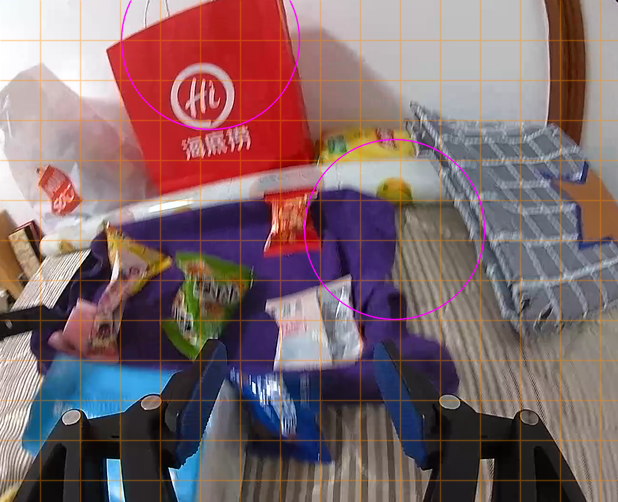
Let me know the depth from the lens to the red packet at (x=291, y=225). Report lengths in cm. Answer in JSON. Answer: {"result_cm": 28.4}
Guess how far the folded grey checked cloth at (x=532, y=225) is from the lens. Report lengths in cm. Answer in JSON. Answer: {"result_cm": 22.2}
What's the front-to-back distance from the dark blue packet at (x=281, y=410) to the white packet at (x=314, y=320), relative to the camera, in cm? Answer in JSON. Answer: {"result_cm": 6.0}
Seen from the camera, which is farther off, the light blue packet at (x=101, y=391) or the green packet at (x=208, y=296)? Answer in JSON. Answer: {"result": "green packet"}
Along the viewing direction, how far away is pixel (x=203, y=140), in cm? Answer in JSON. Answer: {"result_cm": 33.4}
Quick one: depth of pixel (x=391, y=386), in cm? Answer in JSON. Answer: {"result_cm": 8.7}
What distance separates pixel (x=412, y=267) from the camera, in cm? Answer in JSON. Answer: {"result_cm": 25.4}
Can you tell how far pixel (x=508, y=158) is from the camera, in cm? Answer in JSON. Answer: {"result_cm": 29.3}
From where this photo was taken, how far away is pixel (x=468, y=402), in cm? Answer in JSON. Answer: {"result_cm": 15.0}
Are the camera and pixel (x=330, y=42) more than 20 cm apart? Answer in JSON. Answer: {"result": true}
